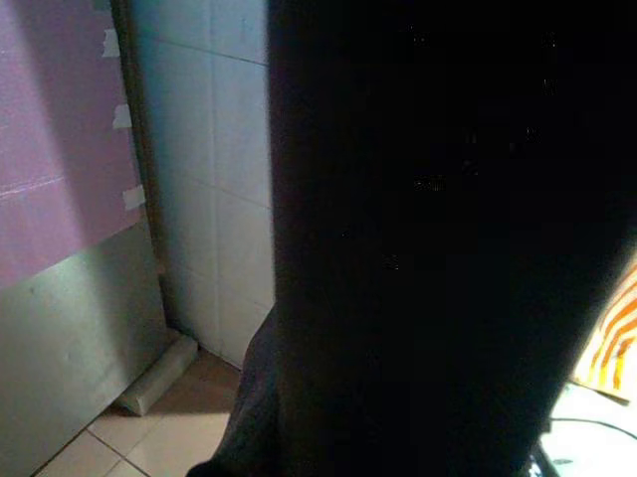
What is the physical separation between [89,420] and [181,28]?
736 mm

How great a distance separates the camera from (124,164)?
0.66 metres

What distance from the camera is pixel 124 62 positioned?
2.044 ft

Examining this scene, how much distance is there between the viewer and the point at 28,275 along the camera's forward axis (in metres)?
0.57

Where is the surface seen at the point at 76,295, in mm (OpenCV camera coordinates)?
(-398, 100, 660)

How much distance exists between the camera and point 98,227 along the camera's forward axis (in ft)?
2.13

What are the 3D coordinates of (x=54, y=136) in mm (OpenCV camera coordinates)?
(-356, -132, 542)

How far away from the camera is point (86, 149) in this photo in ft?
1.93

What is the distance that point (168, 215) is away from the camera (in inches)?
32.15

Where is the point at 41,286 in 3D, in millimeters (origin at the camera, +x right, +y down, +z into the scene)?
(-411, 77, 596)

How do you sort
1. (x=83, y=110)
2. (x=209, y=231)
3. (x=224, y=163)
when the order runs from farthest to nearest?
1. (x=209, y=231)
2. (x=224, y=163)
3. (x=83, y=110)

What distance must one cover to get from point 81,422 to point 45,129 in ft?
1.84

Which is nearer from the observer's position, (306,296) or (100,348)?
(306,296)

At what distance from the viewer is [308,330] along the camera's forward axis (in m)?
0.07

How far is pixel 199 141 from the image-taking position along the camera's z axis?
2.252ft

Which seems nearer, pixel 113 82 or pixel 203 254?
pixel 113 82

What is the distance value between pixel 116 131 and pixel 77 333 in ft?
1.15

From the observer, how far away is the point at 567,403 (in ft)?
3.35

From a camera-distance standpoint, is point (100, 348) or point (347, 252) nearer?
point (347, 252)

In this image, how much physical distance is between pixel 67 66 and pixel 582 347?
0.64 m

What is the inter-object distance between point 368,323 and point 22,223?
2.039 ft

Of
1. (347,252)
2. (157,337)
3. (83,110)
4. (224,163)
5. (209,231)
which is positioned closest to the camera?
(347,252)

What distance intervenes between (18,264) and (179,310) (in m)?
0.45
